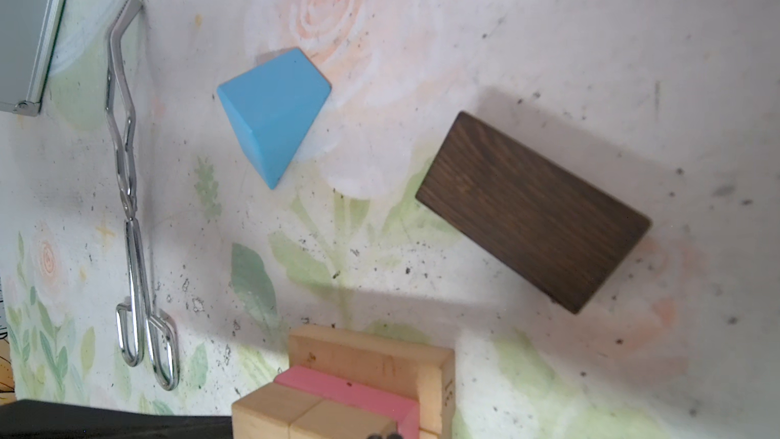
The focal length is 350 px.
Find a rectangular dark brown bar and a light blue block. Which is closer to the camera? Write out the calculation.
Rectangular dark brown bar: at (562, 232), depth ≈ 9.6 cm
Light blue block: at (275, 97), depth ≈ 14.1 cm
Compare the depths: 9.6 < 14.1
Closer: rectangular dark brown bar
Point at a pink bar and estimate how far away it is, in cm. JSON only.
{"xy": [302, 379], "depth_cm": 14.1}
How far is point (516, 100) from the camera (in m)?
0.111
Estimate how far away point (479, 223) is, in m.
0.108
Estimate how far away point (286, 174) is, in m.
0.166
